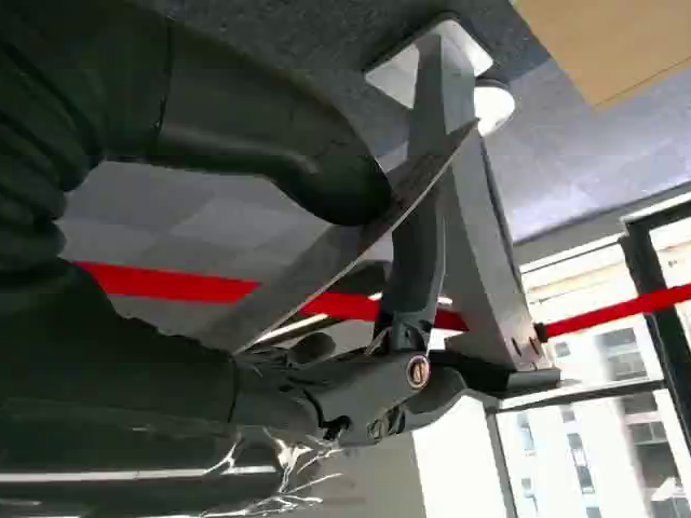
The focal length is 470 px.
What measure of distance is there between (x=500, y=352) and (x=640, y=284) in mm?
2331

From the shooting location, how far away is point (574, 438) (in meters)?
2.979

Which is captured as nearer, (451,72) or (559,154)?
(451,72)

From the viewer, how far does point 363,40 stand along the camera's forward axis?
133.6 centimetres

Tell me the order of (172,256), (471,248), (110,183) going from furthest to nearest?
(172,256) > (110,183) > (471,248)

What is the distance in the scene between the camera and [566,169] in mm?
2212

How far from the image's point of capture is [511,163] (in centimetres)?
208.9

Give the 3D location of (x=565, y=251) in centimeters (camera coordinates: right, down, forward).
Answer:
(146.4, -4.7, 299.5)

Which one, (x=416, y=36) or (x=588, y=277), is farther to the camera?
(x=588, y=277)

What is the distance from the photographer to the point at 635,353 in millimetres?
2833

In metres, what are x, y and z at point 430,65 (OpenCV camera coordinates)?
(0.247, -0.562, 1.338)

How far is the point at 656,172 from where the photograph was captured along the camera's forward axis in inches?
92.40

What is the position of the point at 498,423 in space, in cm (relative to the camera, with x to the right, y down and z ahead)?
(112.6, 121.4, 334.1)

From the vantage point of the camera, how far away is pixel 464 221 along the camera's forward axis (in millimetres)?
1128

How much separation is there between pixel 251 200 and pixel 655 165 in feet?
6.675

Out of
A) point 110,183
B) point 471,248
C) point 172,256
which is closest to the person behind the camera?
point 471,248

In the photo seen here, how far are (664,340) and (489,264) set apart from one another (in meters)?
2.208

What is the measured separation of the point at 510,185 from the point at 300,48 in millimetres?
1381

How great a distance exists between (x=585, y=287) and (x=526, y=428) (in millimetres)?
1085

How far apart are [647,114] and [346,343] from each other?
2.285 meters

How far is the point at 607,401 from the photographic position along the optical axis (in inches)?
113.59

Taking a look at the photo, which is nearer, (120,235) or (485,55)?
(485,55)

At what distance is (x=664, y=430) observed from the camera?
2.642 m
